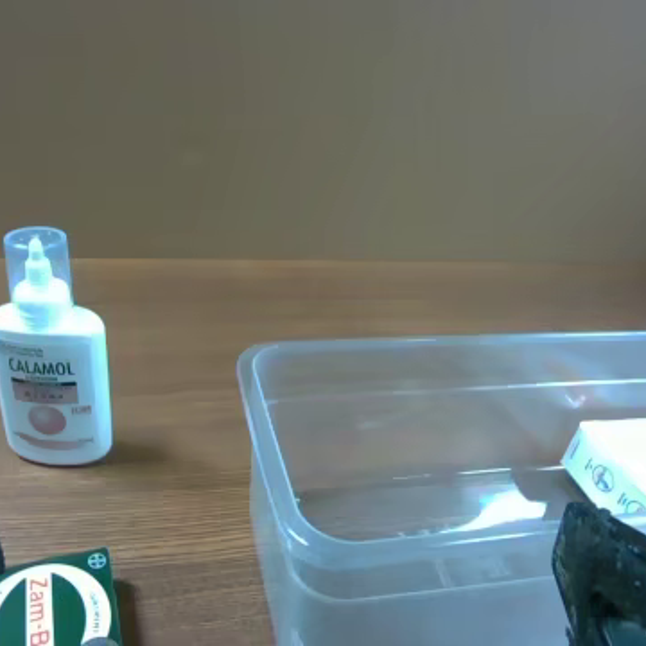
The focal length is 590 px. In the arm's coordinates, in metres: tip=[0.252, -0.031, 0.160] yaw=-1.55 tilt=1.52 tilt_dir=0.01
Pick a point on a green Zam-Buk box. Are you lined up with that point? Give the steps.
Green Zam-Buk box: pixel (54, 612)
Spot straight below the gripper: below the image
Error right in the image ~ -0.077 m
Error up in the image ~ 0.082 m
Image right, in the arm's axes = (cos(yaw), sin(yaw)) = (cos(-1.55), sin(-1.55)) = (0.021, -1.000)
Image up, in the arm's axes = (-sin(yaw), cos(yaw)) = (1.000, 0.021)
Move = error right * image right + error up * image up = -0.077 * (0.021, -1.000) + 0.082 * (1.000, 0.021) = (0.080, 0.079) m
New position = tip + move = (0.252, -0.031) + (0.080, 0.079) = (0.332, 0.048) m
Length of the move = sqrt(0.080**2 + 0.079**2) = 0.112 m
Lined up (within 0.02 m)? 0.112 >= 0.02, so no
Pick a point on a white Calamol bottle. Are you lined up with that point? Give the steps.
White Calamol bottle: pixel (49, 366)
Spot straight below the gripper: below the image
Error right in the image ~ -0.110 m
Error up in the image ~ 0.187 m
Image right, in the arm's axes = (cos(yaw), sin(yaw)) = (cos(-1.55), sin(-1.55)) = (0.021, -1.000)
Image up, in the arm's axes = (-sin(yaw), cos(yaw)) = (1.000, 0.021)
Move = error right * image right + error up * image up = -0.110 * (0.021, -1.000) + 0.187 * (1.000, 0.021) = (0.185, 0.114) m
New position = tip + move = (0.252, -0.031) + (0.185, 0.114) = (0.437, 0.083) m
Length of the move = sqrt(0.185**2 + 0.114**2) = 0.217 m
Lined up (within 0.02 m)? 0.217 >= 0.02, so no
